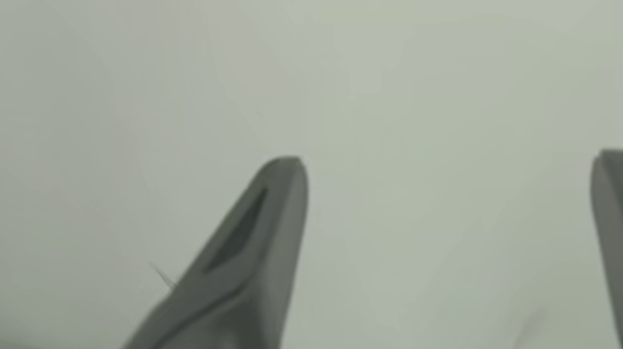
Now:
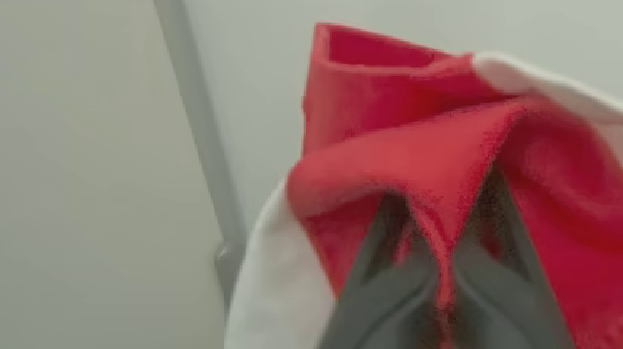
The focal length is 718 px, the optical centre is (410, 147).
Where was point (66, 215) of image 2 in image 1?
out of view
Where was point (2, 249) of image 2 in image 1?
out of view
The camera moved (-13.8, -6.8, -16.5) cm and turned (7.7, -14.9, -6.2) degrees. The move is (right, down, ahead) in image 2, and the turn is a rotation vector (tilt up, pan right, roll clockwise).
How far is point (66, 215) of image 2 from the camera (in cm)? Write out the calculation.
In image 1: out of view, so can't triangulate
Estimated depth ≈ 68.2 cm
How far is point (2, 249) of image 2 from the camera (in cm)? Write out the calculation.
In image 1: out of view, so can't triangulate
Estimated depth ≈ 64.0 cm
